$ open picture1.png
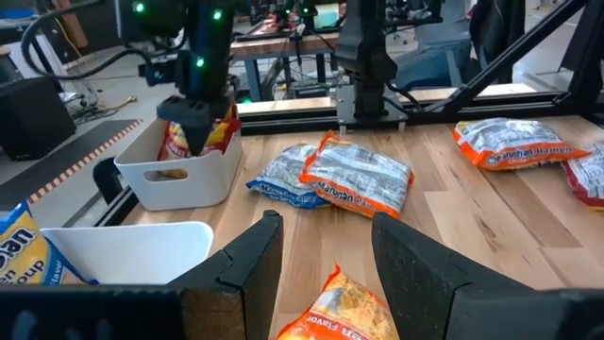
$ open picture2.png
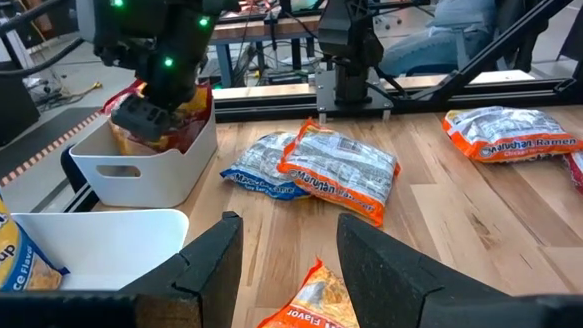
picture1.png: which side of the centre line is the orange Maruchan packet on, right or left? Right.
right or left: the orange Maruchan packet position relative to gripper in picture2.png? Right.
